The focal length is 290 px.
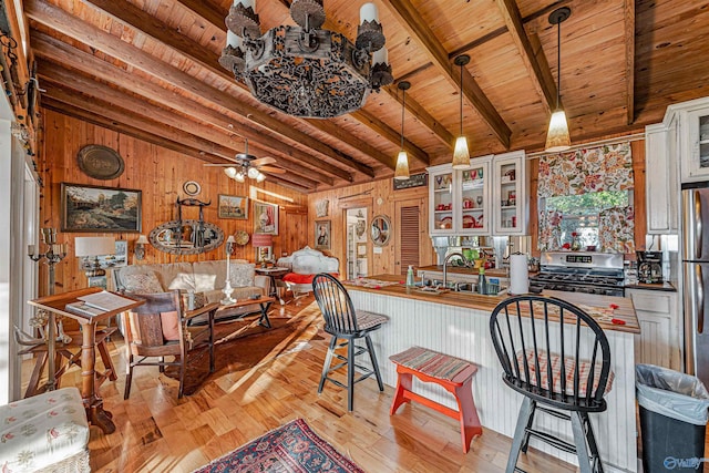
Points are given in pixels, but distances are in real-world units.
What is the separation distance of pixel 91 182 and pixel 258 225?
2911 millimetres

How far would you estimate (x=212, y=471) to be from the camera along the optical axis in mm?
1637

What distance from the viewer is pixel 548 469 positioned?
5.45 ft

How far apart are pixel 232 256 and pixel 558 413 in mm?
6082

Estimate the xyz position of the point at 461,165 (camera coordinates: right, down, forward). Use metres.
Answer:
(0.95, -0.63, 2.60)

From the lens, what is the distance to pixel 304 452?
5.84ft

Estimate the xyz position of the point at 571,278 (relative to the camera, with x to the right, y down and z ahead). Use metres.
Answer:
(2.42, 0.47, 3.26)

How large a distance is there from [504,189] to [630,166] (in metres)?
1.26

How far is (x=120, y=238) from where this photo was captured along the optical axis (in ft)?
16.2

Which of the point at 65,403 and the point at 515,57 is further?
the point at 515,57

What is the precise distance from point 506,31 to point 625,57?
3.57 ft

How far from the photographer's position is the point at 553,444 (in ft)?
4.82

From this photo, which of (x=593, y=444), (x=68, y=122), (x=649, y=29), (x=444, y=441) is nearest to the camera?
(x=593, y=444)

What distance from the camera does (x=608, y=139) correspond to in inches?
132

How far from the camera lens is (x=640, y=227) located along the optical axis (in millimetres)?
3199

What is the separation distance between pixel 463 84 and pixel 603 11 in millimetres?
1094

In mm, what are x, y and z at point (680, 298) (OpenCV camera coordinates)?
(2779, 528, 2482)

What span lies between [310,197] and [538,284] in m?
5.63

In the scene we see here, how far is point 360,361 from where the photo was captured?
2.83 meters

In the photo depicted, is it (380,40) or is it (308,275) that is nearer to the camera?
(380,40)

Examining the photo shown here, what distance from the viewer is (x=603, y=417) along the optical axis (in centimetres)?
160

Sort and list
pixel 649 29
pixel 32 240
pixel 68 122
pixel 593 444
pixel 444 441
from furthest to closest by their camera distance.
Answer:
1. pixel 68 122
2. pixel 32 240
3. pixel 649 29
4. pixel 444 441
5. pixel 593 444

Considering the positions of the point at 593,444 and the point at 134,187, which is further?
the point at 134,187
